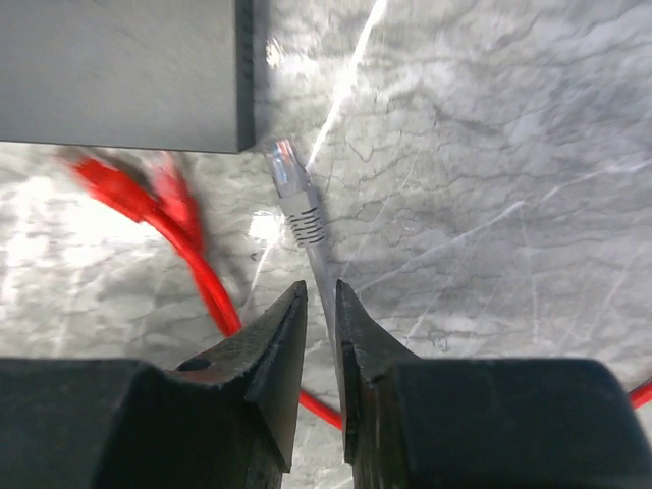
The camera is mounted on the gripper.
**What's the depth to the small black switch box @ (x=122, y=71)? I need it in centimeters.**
Its depth is about 12.7 cm.

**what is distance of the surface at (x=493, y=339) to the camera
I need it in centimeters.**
18.3 cm.

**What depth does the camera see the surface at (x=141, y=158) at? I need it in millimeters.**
Close to 161 mm.

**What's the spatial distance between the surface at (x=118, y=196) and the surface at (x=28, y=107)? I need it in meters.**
Somewhere around 0.040 m.

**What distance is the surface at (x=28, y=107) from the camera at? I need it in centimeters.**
It's about 13.3 cm away.

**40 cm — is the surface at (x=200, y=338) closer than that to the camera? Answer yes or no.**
Yes.

